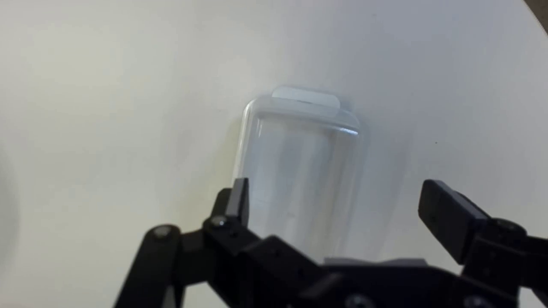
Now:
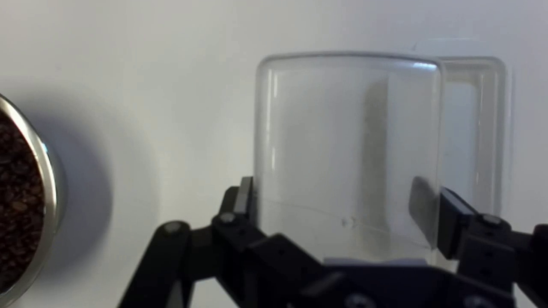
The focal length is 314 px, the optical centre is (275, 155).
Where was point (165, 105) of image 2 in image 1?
[19, 118]
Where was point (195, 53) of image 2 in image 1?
[51, 66]
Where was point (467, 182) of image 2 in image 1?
[314, 227]
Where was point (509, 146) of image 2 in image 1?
[356, 198]
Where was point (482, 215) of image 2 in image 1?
on the gripper
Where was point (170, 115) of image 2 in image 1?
[25, 129]
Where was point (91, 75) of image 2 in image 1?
out of view
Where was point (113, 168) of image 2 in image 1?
out of view
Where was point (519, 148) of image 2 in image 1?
[365, 200]
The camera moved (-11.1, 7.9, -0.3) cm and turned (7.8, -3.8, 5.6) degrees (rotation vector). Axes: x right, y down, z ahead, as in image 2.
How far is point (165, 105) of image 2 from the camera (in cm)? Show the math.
Same point in image 1: (19, 118)
Lens distortion: small
Without the rotation = (19, 118) rotated by (-7.8, 3.8, -5.6) degrees = (52, 184)
Disparity in x = 52 − 165 = -113 px
Pixels from centre = 52 − 275 = -223 px
Depth = (focal length × move right − pixels from centre × move ahead) / disparity = (314 × (-11.1) − (-223) × (-0.3)) / (-113) = (-3485.4 − 66.9) / (-113) = -3552.3 / (-113) = 31.4 cm
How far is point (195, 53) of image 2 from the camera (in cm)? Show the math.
Same point in image 1: (51, 66)
Lens distortion: small
Without the rotation = (51, 66) rotated by (-7.8, 3.8, -5.6) degrees = (81, 133)
Disparity in x = 81 − 195 = -114 px
Pixels from centre = 81 − 275 = -194 px
Depth = (focal length × move right − pixels from centre × move ahead) / disparity = (314 × (-11.1) − (-194) × (-0.3)) / (-114) = (-3485.4 − 58.2) / (-114) = -3543.6 / (-114) = 31.1 cm
